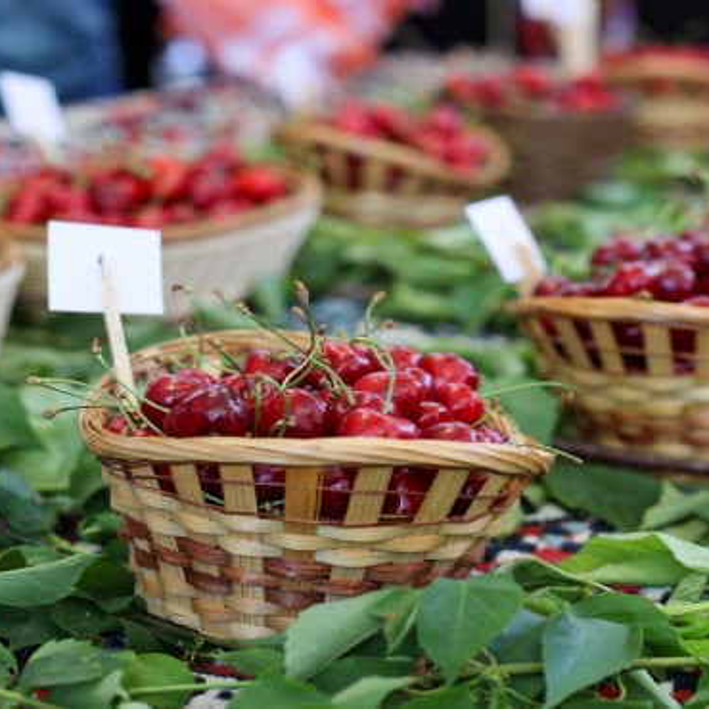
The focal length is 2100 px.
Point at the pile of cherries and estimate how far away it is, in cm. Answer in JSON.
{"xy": [320, 414], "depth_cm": 107.7}
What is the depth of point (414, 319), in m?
1.793
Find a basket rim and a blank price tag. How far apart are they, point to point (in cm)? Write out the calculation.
Basket rim: pixel (301, 449), depth ~ 101.8 cm
Blank price tag: pixel (119, 261), depth ~ 118.6 cm
Difference across the image ~ 15.5 cm
Depth difference = 118.6 - 101.8 = 16.8 cm
Straight-line distance = sqrt(difference across the image**2 + depth difference**2) = sqrt(15.5**2 + 16.8**2) = 22.9 cm
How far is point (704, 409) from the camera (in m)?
1.362
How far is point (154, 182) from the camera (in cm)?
178.0
